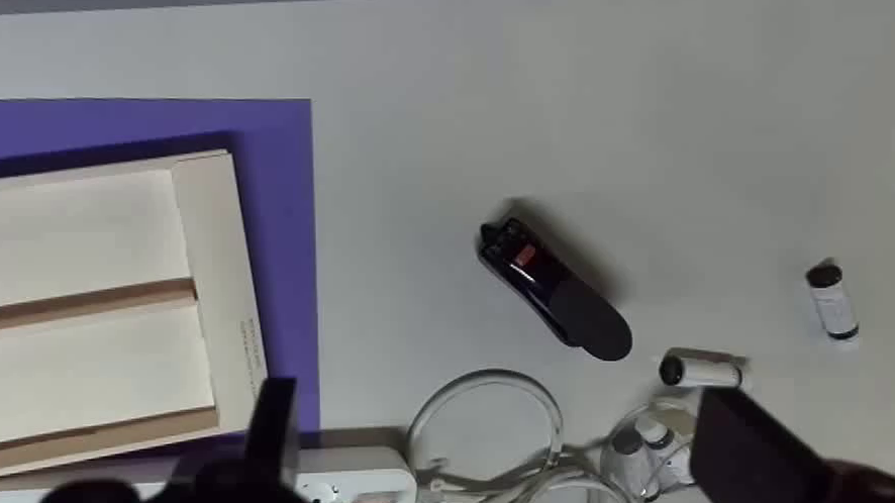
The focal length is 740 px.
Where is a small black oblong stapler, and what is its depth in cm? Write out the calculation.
Location: (554, 290)
Opposite edges: (486, 223), (621, 358)
Size in the image = sqrt((621 - 486)^2 + (358 - 223)^2) = 191 px
Physical size ≈ 13.5 cm
Distance from the camera = focal length * physical size / size in the image = 740 * 13.5 / 191 = 52.3 cm
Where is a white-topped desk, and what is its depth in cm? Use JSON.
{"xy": [418, 149], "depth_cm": 49.0}
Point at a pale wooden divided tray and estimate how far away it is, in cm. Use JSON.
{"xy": [224, 260], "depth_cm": 47.1}
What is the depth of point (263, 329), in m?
0.506
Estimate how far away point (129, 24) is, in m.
0.421
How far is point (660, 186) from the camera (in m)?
0.547
